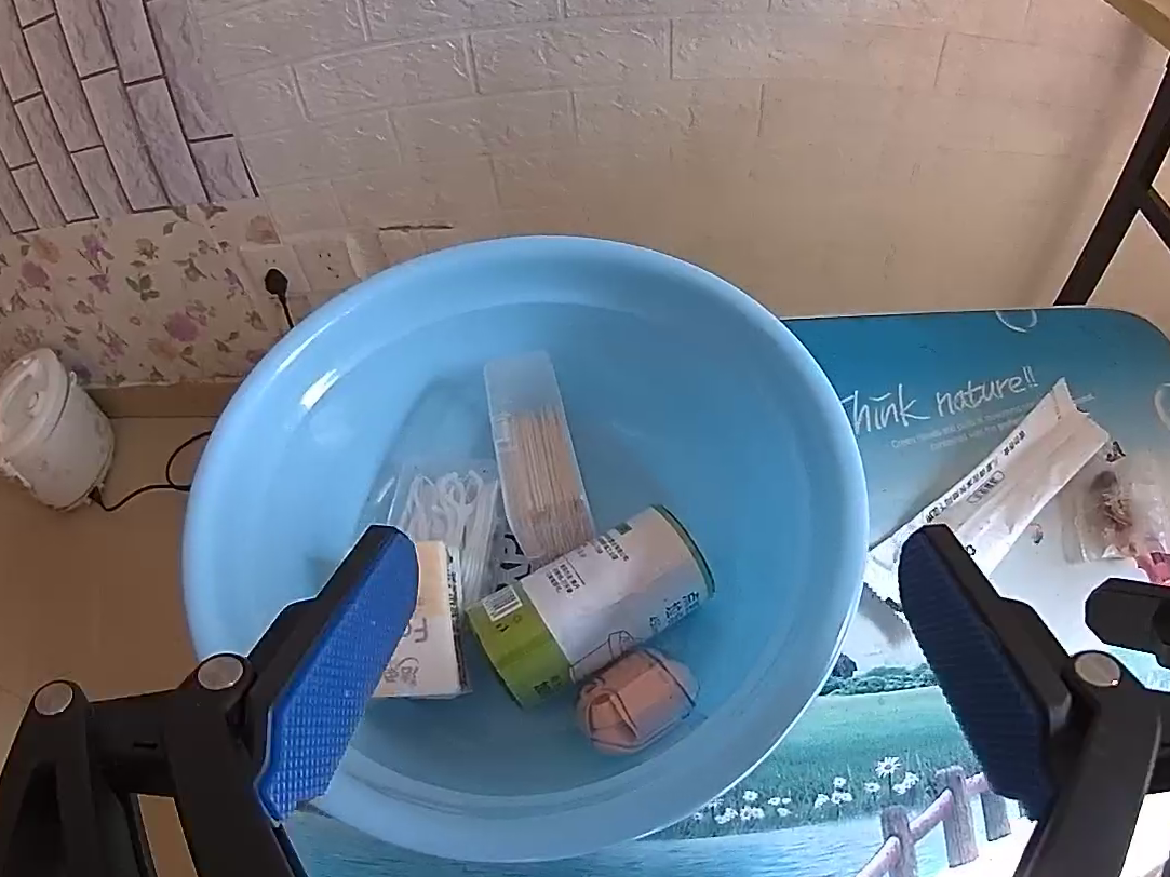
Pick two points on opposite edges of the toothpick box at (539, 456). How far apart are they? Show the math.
Actual size: about 3.2 cm
Edge pixels: (497, 468), (572, 448)
Size in pixels = sqrt((572 - 497)^2 + (468 - 448)^2) = 78 px
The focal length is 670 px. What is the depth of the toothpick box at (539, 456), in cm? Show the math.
Distance from the camera = focal length * actual size / size in pixels = 670 * 3.2 / 78 = 27.5 cm
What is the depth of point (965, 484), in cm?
31.2
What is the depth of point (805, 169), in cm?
72.9
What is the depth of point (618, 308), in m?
0.30
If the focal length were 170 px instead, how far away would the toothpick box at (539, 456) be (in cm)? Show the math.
Distance from the camera = focal length * actual size / size in pixels = 170 * 3.2 / 78 = 7.0 cm
